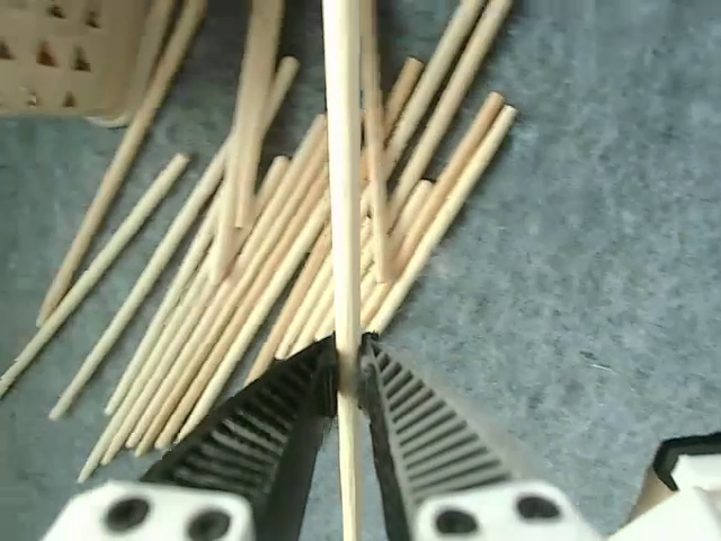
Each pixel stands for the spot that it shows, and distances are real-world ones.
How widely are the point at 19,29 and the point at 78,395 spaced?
18.4cm

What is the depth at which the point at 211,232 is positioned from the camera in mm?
213

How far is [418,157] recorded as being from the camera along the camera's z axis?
18.1 centimetres

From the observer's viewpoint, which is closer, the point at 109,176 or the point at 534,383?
the point at 534,383

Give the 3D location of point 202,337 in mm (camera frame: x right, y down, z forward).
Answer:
(-71, 30, 228)

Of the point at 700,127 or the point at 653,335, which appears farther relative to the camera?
the point at 653,335

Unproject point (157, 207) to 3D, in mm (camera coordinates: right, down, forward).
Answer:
(-88, -27, 221)

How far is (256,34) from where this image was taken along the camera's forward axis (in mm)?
183

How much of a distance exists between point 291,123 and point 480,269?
0.297 ft

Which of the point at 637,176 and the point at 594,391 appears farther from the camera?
the point at 594,391

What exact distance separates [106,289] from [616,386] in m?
0.22

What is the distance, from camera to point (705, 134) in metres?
0.16

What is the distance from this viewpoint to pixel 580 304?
0.18 meters

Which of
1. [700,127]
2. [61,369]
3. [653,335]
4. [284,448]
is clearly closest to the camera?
[284,448]

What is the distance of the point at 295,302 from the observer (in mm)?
211

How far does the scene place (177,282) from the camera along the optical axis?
22.2cm

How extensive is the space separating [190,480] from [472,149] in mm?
137

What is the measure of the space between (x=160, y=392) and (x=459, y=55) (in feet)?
0.64

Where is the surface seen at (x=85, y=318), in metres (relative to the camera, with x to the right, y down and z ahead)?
(-0.134, 0.023, 0.249)

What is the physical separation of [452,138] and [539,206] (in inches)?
1.53

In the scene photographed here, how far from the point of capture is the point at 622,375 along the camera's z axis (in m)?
0.18

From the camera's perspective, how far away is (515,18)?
16.5cm

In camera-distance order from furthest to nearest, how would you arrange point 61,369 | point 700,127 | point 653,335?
point 61,369
point 653,335
point 700,127
